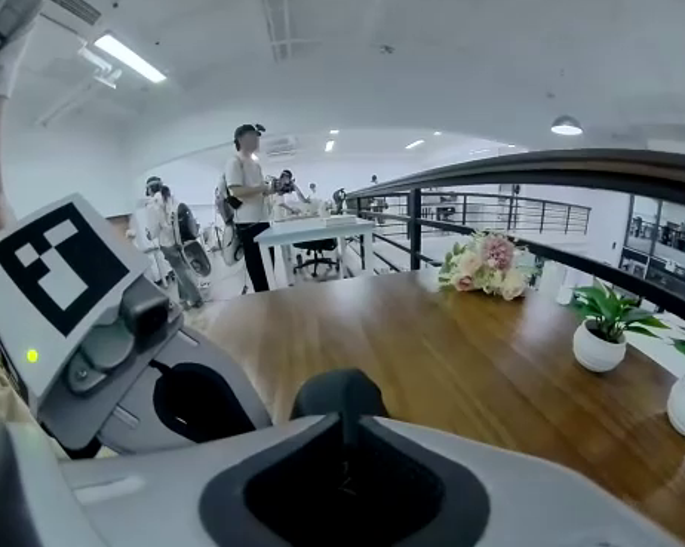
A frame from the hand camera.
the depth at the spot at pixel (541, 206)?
3.862 m
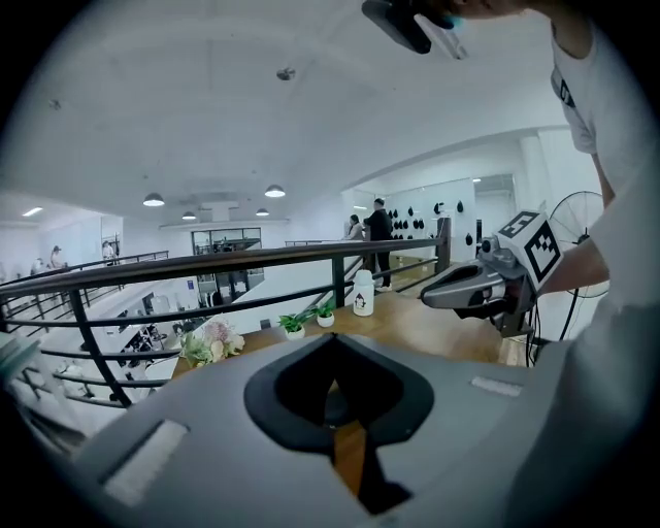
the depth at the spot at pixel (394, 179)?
3.954 m
